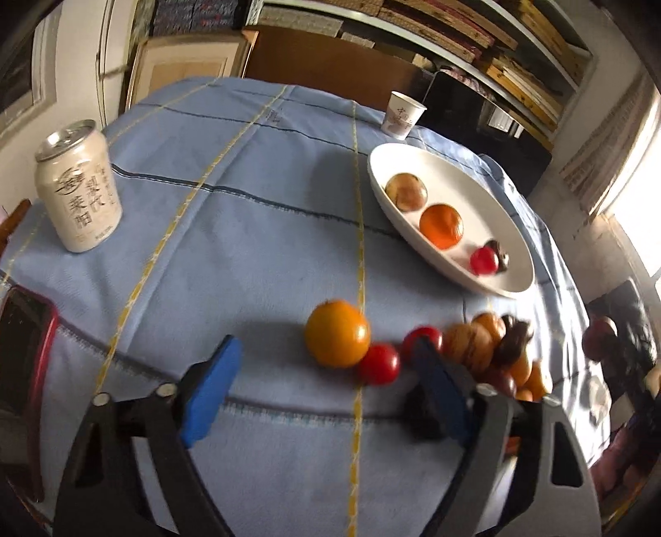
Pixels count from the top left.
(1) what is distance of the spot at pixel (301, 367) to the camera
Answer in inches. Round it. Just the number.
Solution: 6
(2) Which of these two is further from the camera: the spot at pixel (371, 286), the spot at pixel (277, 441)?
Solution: spot at pixel (371, 286)
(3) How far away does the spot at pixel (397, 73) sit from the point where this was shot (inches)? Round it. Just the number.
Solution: 36
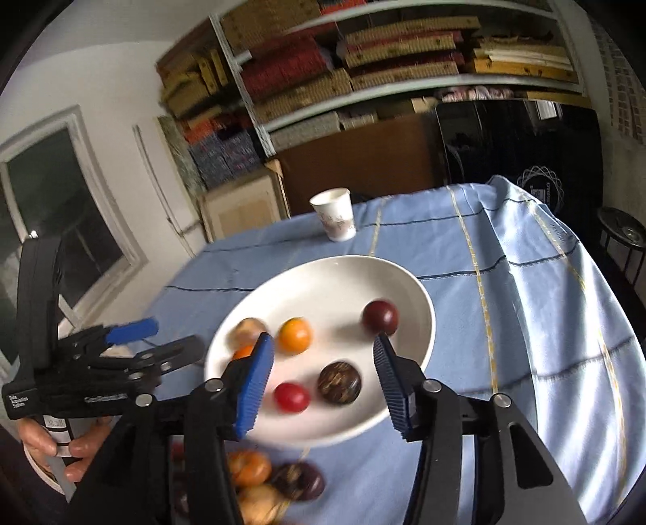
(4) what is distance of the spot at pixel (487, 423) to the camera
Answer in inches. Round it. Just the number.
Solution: 2
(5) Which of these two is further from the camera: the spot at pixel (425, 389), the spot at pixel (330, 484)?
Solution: spot at pixel (330, 484)
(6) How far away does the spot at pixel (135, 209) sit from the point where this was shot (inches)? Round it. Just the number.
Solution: 44
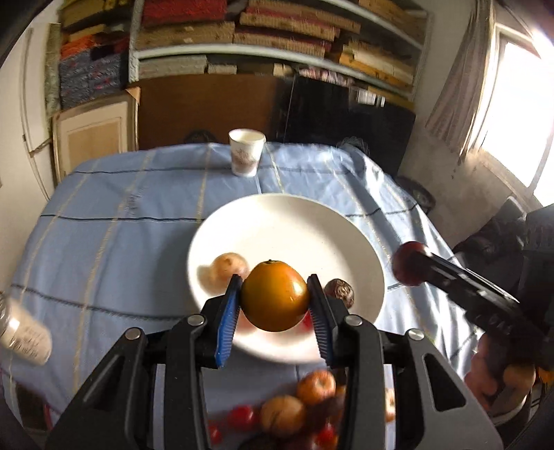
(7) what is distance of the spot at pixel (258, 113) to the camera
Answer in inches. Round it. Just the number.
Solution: 44
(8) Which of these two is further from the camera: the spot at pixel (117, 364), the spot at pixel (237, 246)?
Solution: spot at pixel (237, 246)
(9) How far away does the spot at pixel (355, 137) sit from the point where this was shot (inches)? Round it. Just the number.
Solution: 48
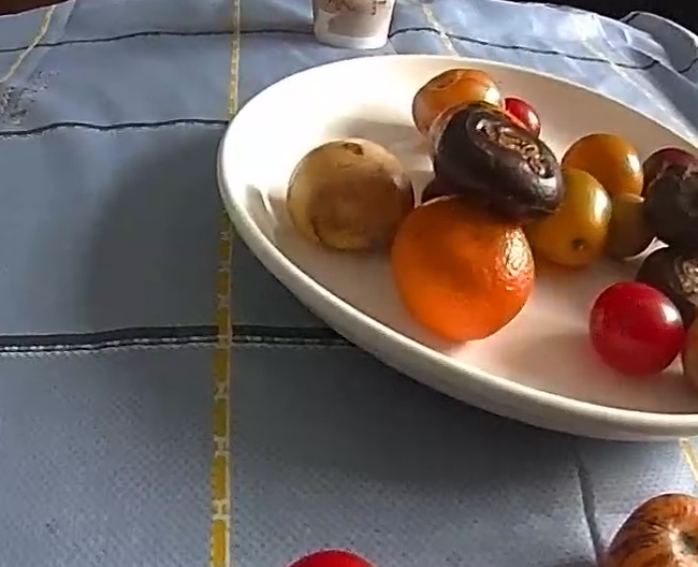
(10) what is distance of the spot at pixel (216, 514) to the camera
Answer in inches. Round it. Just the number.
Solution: 7
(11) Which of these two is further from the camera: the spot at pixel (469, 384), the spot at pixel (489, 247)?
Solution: spot at pixel (489, 247)
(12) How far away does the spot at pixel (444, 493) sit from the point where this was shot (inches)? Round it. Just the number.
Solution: 7
